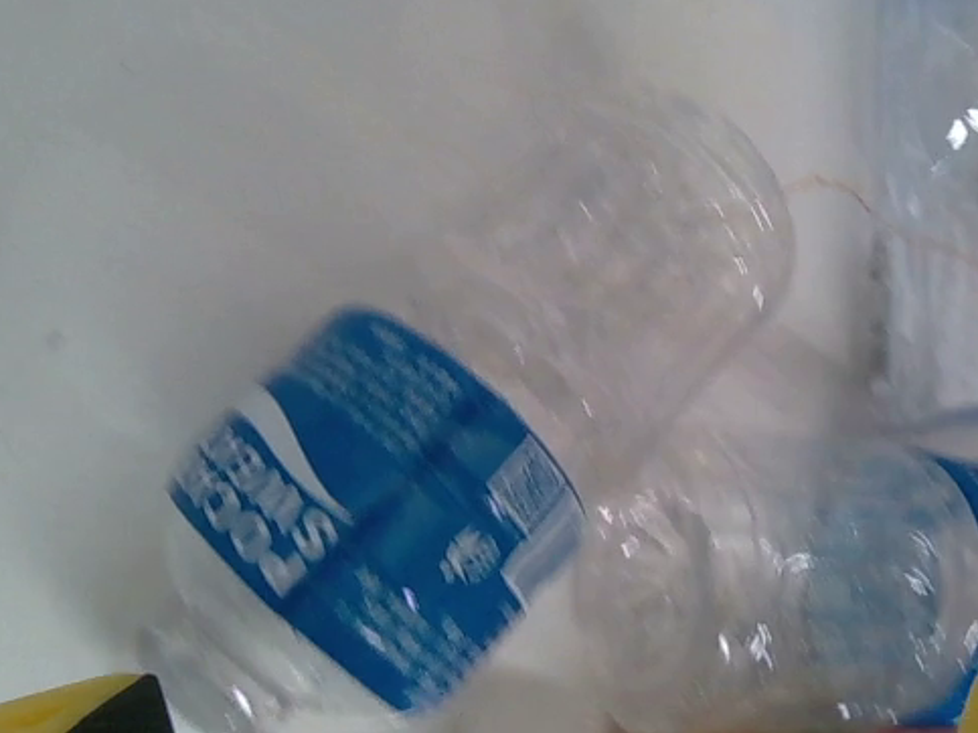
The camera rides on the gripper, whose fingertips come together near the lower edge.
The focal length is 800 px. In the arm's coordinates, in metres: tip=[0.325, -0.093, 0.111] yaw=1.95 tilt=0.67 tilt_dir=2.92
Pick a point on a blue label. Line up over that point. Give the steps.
Blue label: pixel (377, 509)
Where the gripper would land: (470, 654)
Error right in the image ≈ -0.015 m
Error up in the image ≈ 0.023 m
Image right, in the arm's axes = (cos(yaw), sin(yaw)) = (cos(1.95), sin(1.95)) = (-0.370, 0.929)
Image up, in the arm's axes = (-sin(yaw), cos(yaw)) = (-0.929, -0.370)
Move = error right · image right + error up · image up = -0.015 · (-0.370, 0.929) + 0.023 · (-0.929, -0.370) = (-0.016, -0.022) m
Goal = tip + move = (0.325, -0.093) + (-0.016, -0.022) = (0.309, -0.115) m
Distance to move = √((-0.016)² + (-0.022)²) = 0.027 m
Lined up to begin with (within 0.02 m)? 0.027 ≥ 0.02, so no
